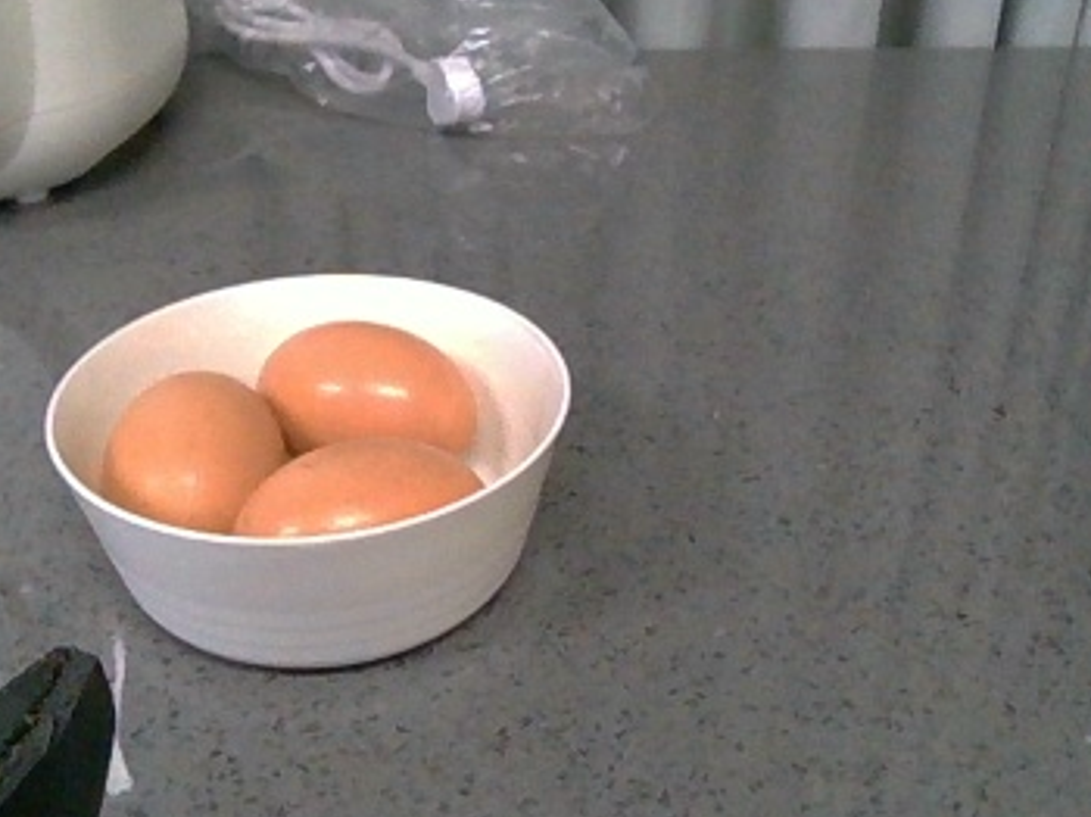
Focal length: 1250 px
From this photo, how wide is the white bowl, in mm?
104 mm.
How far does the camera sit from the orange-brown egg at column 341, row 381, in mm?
302 mm.
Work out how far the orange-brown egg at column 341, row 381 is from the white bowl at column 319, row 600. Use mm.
71 mm.
